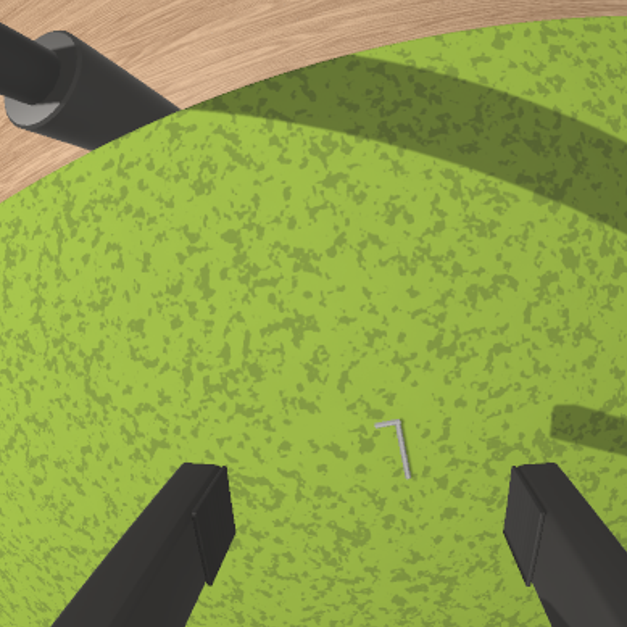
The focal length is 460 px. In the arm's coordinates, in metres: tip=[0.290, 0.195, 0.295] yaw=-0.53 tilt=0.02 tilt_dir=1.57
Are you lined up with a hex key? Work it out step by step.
Hex key: at (400, 442)
Spot straight below the gripper: (375, 357)
Gap right in the picture ≈ 0.019 m
Gap up in the picture ≈ -0.063 m
Picture right, in the arm's axes = (cos(yaw), sin(yaw)) = (cos(-0.53), sin(-0.53)) = (0.863, -0.506)
Picture up, in the arm's axes = (-sin(yaw), cos(yaw)) = (0.506, 0.863)
Move = gap right * picture right + gap up * picture up = 0.019 * (0.863, -0.506) + (-0.063) * (0.506, 0.863) = (-0.015, -0.064) m
Target = tip + move = (0.290, 0.195) + (-0.015, -0.064) = (0.275, 0.131) m
Distance to move = sqrt((-0.015)^2 + (-0.064)^2) = 0.066 m
Lined up (within 0.02 m)? 0.066 >= 0.02, so no
